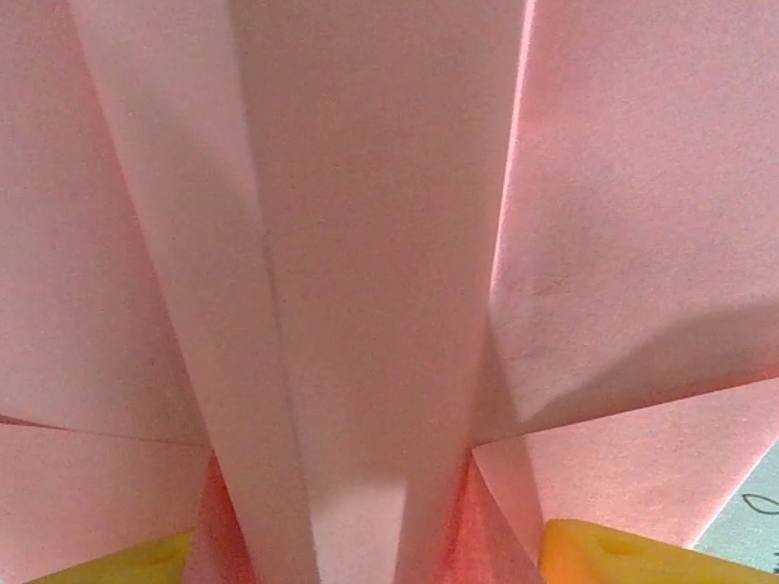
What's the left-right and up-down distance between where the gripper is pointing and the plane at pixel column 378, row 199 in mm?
2 millimetres left and 57 millimetres up
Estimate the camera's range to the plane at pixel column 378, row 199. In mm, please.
around 69 millimetres
